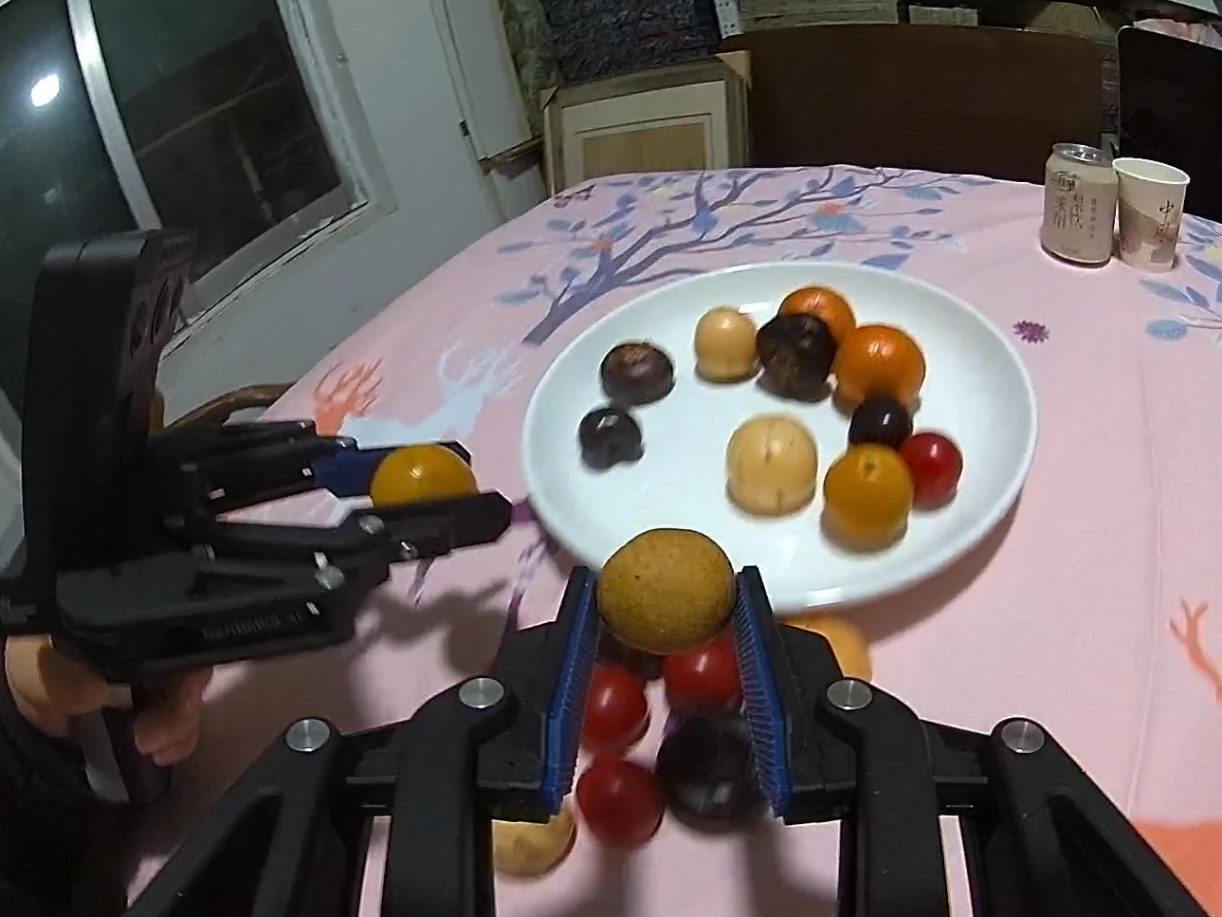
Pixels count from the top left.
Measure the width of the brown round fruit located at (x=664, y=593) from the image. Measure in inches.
1.1 inches
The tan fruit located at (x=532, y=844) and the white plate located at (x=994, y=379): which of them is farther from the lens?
The white plate
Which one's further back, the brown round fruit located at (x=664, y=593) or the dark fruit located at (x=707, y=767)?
The dark fruit
